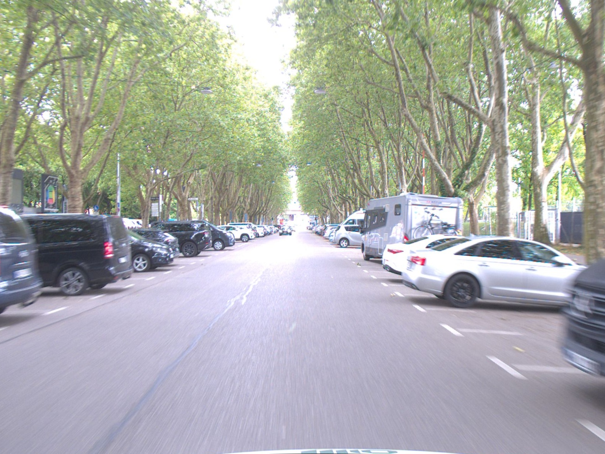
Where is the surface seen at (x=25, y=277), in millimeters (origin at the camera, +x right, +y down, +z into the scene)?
(-4752, 822, 10617)

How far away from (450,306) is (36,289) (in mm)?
7804

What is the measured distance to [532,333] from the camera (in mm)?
9604

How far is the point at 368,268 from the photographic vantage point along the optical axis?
2306 centimetres

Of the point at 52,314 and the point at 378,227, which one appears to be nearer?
the point at 52,314

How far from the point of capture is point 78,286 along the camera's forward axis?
48.2ft

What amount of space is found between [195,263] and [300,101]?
2547 cm

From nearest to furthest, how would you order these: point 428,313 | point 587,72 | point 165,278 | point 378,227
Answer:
1. point 428,313
2. point 587,72
3. point 165,278
4. point 378,227

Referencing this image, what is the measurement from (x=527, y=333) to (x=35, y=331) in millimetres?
7638

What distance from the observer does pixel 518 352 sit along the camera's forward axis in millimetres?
7715

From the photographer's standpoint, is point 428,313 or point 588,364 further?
point 428,313

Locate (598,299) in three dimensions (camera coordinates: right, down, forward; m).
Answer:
(2.62, 0.61, 5.34)

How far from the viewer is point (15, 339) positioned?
347 inches

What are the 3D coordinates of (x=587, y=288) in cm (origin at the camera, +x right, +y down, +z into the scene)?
(265, 55, 563)

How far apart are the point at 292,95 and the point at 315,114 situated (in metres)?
4.18

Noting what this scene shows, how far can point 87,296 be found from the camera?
14796 mm

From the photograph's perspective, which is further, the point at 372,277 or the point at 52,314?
the point at 372,277

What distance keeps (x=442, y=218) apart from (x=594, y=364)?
1811 centimetres

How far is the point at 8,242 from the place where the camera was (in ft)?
33.5

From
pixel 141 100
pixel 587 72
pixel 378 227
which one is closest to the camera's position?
pixel 587 72

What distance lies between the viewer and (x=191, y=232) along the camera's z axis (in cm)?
3231

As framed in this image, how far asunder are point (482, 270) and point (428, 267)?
1.06m

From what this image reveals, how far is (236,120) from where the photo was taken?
45688 millimetres
